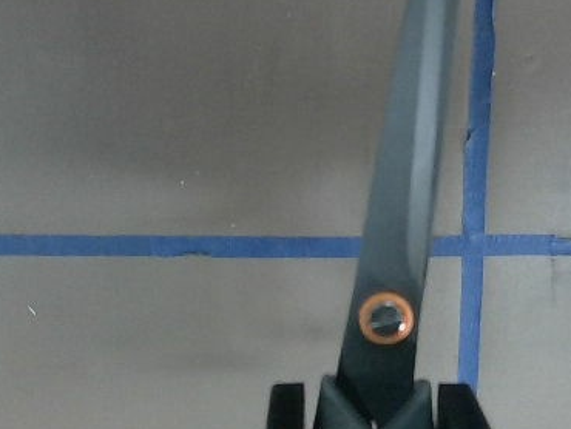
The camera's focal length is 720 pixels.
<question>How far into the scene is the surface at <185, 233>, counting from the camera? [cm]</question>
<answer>32.9 cm</answer>
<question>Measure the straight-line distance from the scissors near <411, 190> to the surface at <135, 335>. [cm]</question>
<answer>23.2 cm</answer>
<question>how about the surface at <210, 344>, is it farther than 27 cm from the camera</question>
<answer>Yes</answer>
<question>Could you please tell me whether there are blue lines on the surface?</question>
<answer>Yes, there are blue lines crossing the surface.</answer>
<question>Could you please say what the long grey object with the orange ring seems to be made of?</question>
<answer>Its long grey part seems to be made of metal.</answer>
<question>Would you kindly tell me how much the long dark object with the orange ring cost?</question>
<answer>I can't tell its price from the photo.</answer>
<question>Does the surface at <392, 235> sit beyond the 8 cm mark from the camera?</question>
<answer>Yes</answer>
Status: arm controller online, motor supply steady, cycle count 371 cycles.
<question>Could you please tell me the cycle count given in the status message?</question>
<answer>The cycle count is 371 cycles.</answer>
